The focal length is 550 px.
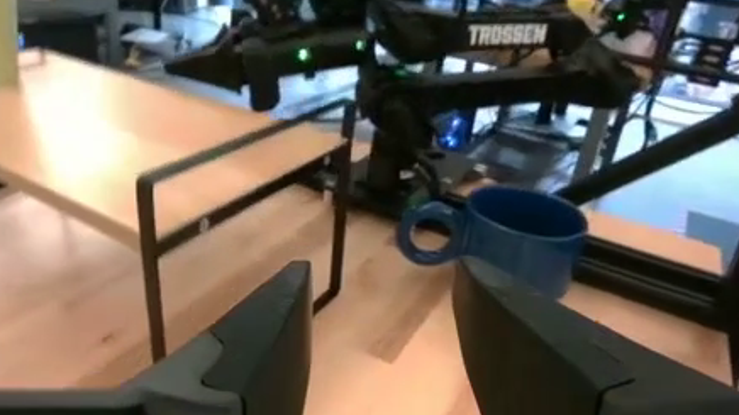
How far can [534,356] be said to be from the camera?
0.074 metres

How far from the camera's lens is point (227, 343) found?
70 mm

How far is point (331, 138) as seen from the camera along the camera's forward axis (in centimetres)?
42.5

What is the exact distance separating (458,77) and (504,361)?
1.784 feet

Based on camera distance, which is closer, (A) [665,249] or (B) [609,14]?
(A) [665,249]

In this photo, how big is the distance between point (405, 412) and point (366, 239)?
23.5 centimetres

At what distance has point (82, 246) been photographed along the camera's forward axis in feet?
1.669

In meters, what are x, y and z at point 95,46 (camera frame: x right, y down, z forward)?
(-1.634, -0.961, 3.119)

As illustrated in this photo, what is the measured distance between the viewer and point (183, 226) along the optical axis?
292 millimetres

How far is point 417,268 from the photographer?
560 mm

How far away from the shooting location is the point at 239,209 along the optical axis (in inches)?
12.99

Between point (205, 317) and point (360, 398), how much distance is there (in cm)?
14.4

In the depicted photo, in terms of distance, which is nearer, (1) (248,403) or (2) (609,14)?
(1) (248,403)

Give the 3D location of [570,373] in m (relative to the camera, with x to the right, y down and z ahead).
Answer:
(0.023, 0.019, 0.066)

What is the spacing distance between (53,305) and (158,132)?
17.1 centimetres

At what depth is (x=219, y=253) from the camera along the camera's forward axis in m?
0.534

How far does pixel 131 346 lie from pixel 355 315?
0.598ft

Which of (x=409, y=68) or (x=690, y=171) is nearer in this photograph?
(x=409, y=68)

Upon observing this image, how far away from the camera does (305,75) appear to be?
539 millimetres

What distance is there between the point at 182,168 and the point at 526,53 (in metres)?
0.455

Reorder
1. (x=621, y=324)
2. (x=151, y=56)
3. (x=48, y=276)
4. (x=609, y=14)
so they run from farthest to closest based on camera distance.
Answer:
(x=151, y=56) > (x=609, y=14) > (x=621, y=324) > (x=48, y=276)

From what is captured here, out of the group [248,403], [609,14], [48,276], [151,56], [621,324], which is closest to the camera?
[248,403]

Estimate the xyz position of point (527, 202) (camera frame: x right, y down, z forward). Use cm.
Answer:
(14.9, -0.5, 53.2)
